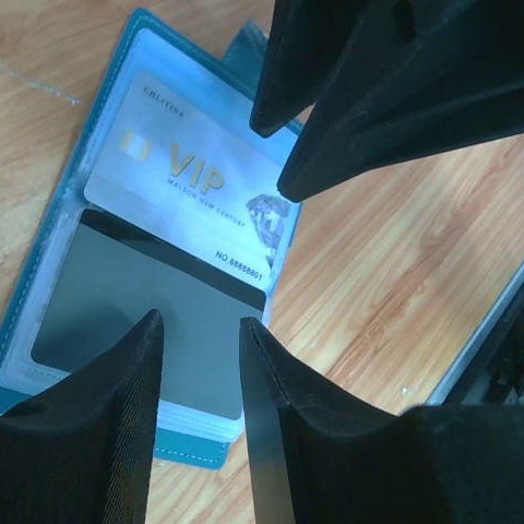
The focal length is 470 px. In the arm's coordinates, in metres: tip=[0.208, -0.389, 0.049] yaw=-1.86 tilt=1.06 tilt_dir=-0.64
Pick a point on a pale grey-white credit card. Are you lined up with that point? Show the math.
Pale grey-white credit card: at (180, 179)
Where the gripper would land if it went straight down: (147, 320)
Error right in the picture ~ 0.007 m
Error up in the picture ~ 0.054 m
Picture right, in the arm's axes = (cos(yaw), sin(yaw)) = (cos(-1.86), sin(-1.86)) = (-0.285, -0.958)
Picture up, in the arm's axes = (-sin(yaw), cos(yaw)) = (0.958, -0.285)
Move = error right * picture right + error up * picture up = 0.007 * (-0.285, -0.958) + 0.054 * (0.958, -0.285) = (0.050, -0.022) m
Goal = tip + move = (0.208, -0.389) + (0.050, -0.022) = (0.258, -0.411) m
Distance to move = sqrt(0.050**2 + (-0.022)**2) = 0.055 m
Lined up (within 0.02 m)? 0.055 >= 0.02, so no
